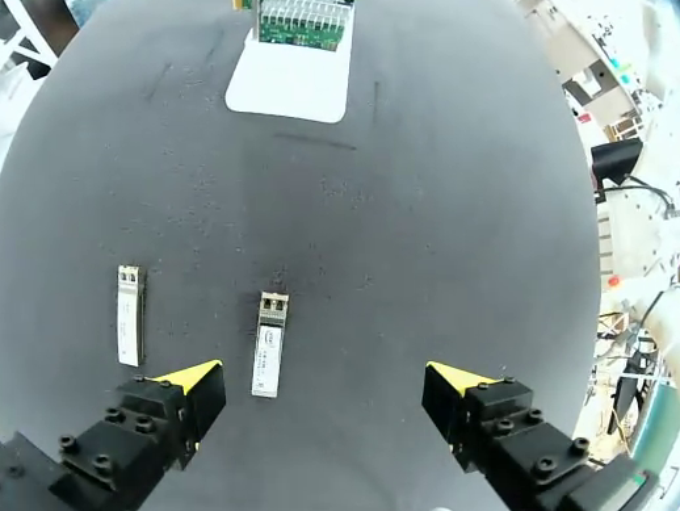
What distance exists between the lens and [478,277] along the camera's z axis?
0.18 meters

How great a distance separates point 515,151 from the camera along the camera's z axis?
8.28 inches

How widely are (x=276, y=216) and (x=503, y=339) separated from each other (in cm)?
18.5

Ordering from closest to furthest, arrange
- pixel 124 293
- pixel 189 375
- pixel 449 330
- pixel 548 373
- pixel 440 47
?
1. pixel 189 375
2. pixel 124 293
3. pixel 449 330
4. pixel 548 373
5. pixel 440 47

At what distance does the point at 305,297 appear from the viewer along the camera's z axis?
5.92 inches

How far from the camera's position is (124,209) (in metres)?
0.13

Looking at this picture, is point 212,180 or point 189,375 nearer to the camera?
point 189,375

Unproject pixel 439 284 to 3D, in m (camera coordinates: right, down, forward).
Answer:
(0.064, 0.018, 0.171)

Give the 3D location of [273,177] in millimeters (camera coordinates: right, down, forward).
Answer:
(-38, -46, 155)

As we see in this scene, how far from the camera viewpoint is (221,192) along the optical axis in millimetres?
147

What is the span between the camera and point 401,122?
182 millimetres

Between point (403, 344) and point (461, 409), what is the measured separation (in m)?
0.09

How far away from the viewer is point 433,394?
88mm

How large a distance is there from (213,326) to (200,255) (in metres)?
0.04

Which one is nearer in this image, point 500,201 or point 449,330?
point 449,330

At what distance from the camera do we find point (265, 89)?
16.0cm

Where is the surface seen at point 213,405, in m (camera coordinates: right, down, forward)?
(-0.049, 0.058, 0.088)

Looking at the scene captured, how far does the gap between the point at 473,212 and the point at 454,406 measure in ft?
0.50

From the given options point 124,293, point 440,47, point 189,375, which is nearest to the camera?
point 189,375

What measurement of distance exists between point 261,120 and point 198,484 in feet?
0.80

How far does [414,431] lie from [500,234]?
0.16m

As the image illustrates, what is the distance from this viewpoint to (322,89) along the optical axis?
16.9 cm

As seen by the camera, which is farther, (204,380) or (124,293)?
(124,293)
